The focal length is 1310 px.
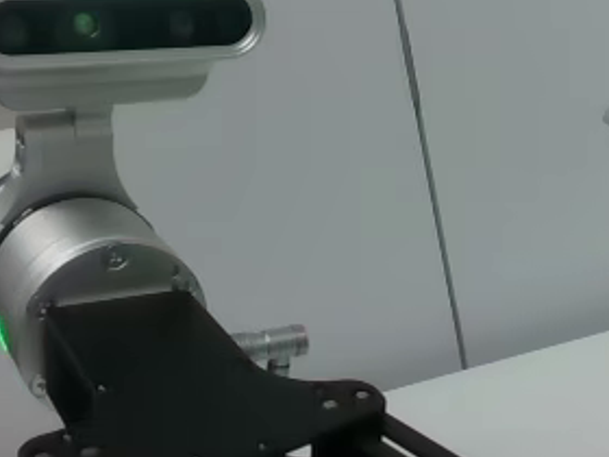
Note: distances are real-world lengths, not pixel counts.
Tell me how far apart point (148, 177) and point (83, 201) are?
1.128 feet

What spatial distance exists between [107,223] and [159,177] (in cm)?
35.9

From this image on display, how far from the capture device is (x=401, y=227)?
83.1cm

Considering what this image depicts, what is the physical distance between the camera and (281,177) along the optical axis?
80.7 centimetres

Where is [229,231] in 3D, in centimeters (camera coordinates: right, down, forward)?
(-4.6, 0.2, 80.6)

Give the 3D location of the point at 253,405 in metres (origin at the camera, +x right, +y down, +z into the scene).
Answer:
(-0.013, 0.047, 0.356)

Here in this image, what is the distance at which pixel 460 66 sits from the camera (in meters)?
0.815

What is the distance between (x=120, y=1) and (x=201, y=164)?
0.409m

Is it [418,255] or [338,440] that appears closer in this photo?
[338,440]

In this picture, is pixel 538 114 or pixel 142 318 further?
pixel 538 114

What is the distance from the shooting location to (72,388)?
0.377m

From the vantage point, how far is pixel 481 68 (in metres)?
0.818

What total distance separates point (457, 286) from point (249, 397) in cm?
50.0

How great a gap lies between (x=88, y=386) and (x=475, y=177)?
50.5 cm

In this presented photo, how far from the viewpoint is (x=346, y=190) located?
818mm

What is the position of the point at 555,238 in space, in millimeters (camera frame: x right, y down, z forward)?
(164, 7, 854)

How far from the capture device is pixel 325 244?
822 millimetres

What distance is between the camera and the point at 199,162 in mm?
793

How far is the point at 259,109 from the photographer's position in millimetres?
795

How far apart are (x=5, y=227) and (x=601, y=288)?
0.518 metres

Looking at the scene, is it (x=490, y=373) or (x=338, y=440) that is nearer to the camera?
(x=338, y=440)
